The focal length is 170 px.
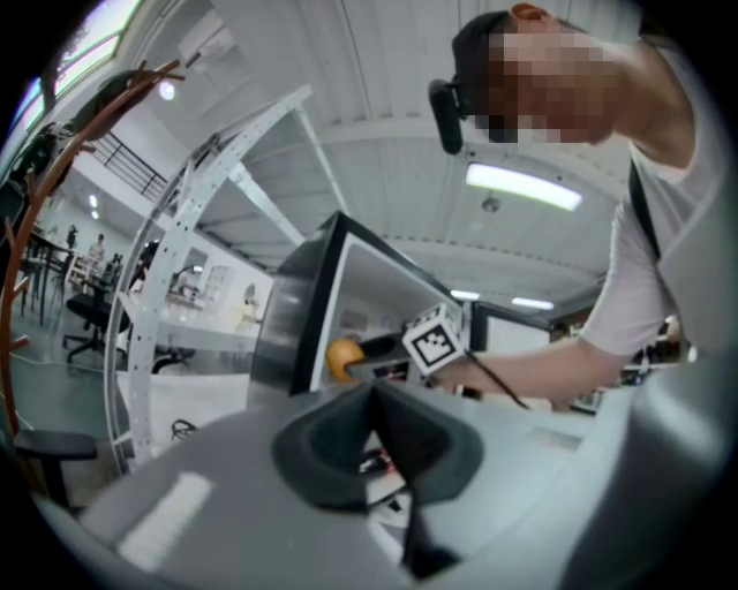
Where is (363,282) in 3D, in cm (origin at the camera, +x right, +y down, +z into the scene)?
(-1.4, -2.3, 34.3)

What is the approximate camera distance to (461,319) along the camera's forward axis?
426 millimetres

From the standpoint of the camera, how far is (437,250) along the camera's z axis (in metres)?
2.850

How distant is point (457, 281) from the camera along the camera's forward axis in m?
4.003

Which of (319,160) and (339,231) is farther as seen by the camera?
(319,160)

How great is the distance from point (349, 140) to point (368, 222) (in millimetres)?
1443

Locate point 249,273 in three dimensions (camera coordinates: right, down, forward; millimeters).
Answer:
(-2743, -475, 3462)

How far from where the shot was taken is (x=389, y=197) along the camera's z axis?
2.057m

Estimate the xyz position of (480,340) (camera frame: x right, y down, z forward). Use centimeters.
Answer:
(26.7, 11.3, 37.8)

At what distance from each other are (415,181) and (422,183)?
8.4 centimetres

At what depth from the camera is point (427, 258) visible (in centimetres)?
329.9

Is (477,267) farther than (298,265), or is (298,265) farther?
(477,267)

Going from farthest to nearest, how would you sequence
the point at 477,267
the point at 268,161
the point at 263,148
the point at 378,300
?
the point at 477,267, the point at 268,161, the point at 263,148, the point at 378,300

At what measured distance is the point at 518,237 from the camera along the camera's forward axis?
209.6 centimetres

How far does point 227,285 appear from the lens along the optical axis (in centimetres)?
315.1

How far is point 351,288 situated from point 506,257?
326.7 centimetres

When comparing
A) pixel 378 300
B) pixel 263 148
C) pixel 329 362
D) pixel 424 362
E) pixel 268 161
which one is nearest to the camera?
pixel 424 362

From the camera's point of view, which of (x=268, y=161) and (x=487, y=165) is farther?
(x=487, y=165)

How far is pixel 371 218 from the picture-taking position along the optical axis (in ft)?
8.257

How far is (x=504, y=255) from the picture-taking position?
2498 millimetres

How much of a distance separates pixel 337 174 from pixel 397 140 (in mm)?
825

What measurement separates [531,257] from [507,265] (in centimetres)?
44.5

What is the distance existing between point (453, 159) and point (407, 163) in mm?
467
